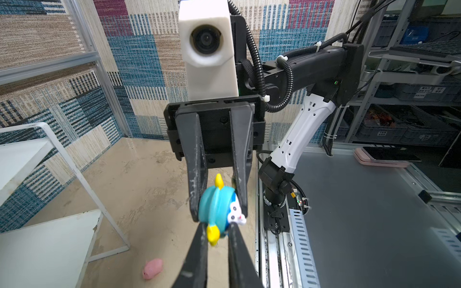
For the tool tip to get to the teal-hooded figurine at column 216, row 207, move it 0.2 cm left, 1.5 cm up and 0.4 cm forward.
